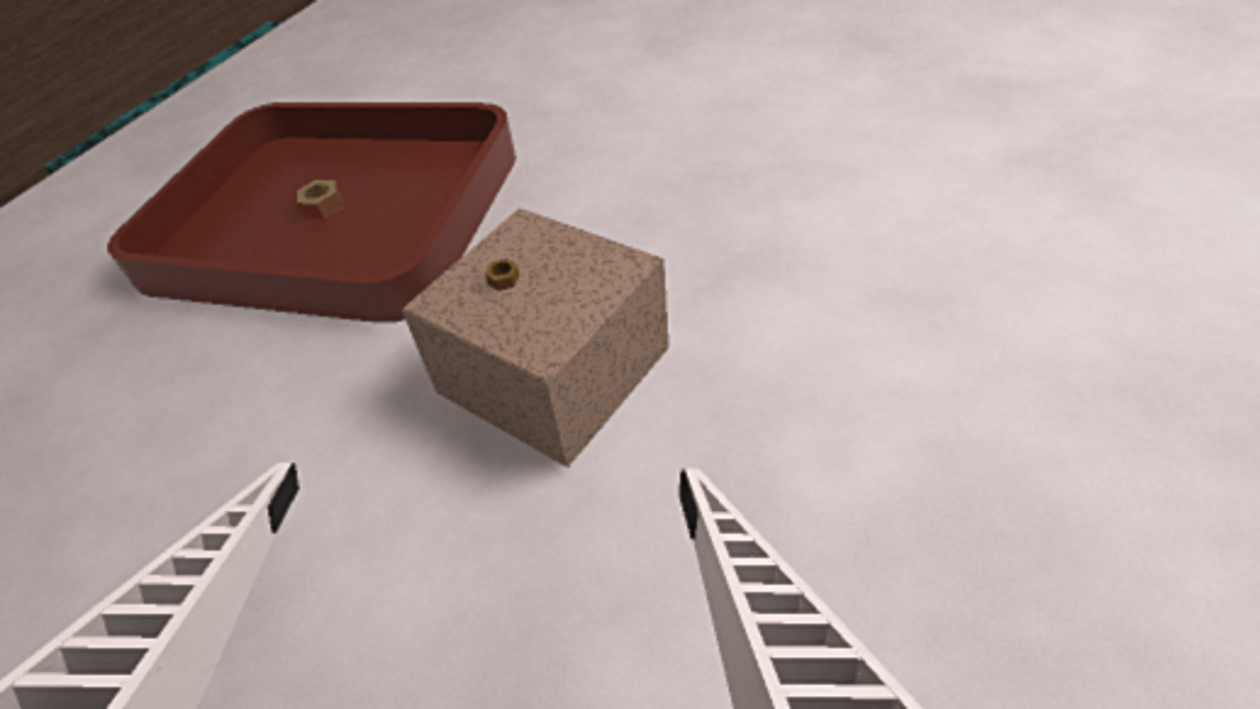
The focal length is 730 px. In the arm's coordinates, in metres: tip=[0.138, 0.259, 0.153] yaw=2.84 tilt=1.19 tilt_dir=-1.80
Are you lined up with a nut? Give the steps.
Nut: at (498, 274)
Where the gripper would land if it went straight down: (553, 641)
Offset right in the image ≈ -0.012 m
Offset up in the image ≈ 0.105 m
Image right, in the arm's axes = (cos(yaw), sin(yaw)) = (cos(2.84), sin(2.84)) = (-0.955, 0.297)
Image up, in the arm's axes = (-sin(yaw), cos(yaw)) = (-0.297, -0.955)
Move = offset right × image right + offset up × image up = -0.012 × (-0.955, 0.297) + 0.105 × (-0.297, -0.955) = (-0.020, -0.104) m
New position = tip + move = (0.138, 0.259) + (-0.020, -0.104) = (0.118, 0.155) m
Length of the move = √((-0.020)² + (-0.104)²) = 0.106 m
Lined up (within 0.02 m)? 0.106 ≥ 0.02, so no
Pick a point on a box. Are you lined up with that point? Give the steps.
Box: at (544, 332)
Where the gripper would land if it went straight down: (553, 641)
Offset right in the image ≈ 0.004 m
Offset up in the image ≈ 0.077 m
Image right, in the arm's axes = (cos(yaw), sin(yaw)) = (cos(2.84), sin(2.84)) = (-0.955, 0.297)
Image up, in the arm's axes = (-sin(yaw), cos(yaw)) = (-0.297, -0.955)
Move = offset right × image right + offset up × image up = 0.004 × (-0.955, 0.297) + 0.077 × (-0.297, -0.955) = (-0.027, -0.072) m
New position = tip + move = (0.138, 0.259) + (-0.027, -0.072) = (0.111, 0.187) m
Length of the move = √((-0.027)² + (-0.072)²) = 0.077 m
Lined up (within 0.02 m)? 0.077 ≥ 0.02, so no
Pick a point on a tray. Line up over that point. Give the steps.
Tray: at (366, 235)
Where the gripper would land if it went straight down: (553, 641)
Offset right in the image ≈ -0.089 m
Offset up in the image ≈ 0.195 m
Image right, in the arm's axes = (cos(yaw), sin(yaw)) = (cos(2.84), sin(2.84)) = (-0.955, 0.297)
Image up, in the arm's axes = (-sin(yaw), cos(yaw)) = (-0.297, -0.955)
Move = offset right × image right + offset up × image up = -0.089 × (-0.955, 0.297) + 0.195 × (-0.297, -0.955) = (0.027, -0.213) m
New position = tip + move = (0.138, 0.259) + (0.027, -0.213) = (0.165, 0.046) m
Length of the move = √(0.027² + (-0.213)²) = 0.215 m
Lined up to begin with (within 0.02 m)? 0.215 ≥ 0.02, so no
